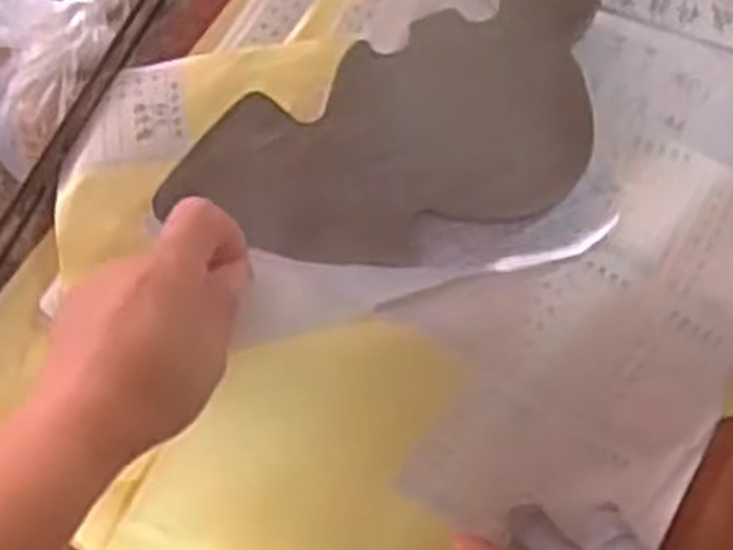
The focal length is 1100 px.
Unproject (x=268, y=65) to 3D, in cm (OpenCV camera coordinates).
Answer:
(-4.7, -9.9, 52.7)

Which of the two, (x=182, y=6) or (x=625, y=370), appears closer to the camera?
(x=625, y=370)

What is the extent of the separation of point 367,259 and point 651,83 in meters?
0.16

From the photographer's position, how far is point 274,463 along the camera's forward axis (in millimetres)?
508

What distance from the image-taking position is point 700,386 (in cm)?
49.6

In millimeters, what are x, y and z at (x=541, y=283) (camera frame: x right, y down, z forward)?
(75, 4, 479)

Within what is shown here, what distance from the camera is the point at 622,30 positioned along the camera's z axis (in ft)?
1.72

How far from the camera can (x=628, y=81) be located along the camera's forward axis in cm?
52.3

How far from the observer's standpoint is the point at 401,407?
0.50 meters

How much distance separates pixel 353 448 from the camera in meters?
0.51

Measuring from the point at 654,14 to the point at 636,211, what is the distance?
9.7 centimetres

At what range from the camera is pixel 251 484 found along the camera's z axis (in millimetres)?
507

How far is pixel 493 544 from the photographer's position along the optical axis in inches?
19.81

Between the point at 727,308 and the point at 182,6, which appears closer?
the point at 727,308

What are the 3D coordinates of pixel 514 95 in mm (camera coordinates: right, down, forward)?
(66, -81, 504)

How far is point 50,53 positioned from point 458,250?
1.501 feet

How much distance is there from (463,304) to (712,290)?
11.1 centimetres

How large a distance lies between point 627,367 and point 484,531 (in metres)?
0.10

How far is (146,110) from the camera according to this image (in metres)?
0.53

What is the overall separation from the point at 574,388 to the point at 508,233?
0.251ft
